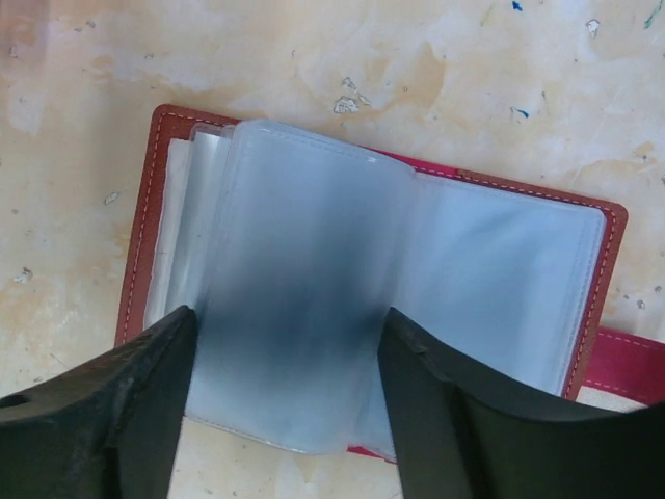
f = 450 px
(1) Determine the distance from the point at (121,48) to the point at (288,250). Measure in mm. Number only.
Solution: 90
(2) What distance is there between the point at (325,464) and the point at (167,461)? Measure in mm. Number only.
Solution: 69
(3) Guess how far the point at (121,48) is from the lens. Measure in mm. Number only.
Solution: 145
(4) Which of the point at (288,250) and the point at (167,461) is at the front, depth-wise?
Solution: point at (167,461)
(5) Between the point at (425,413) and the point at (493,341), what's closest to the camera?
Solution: point at (425,413)
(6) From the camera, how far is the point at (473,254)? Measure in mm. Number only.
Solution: 146
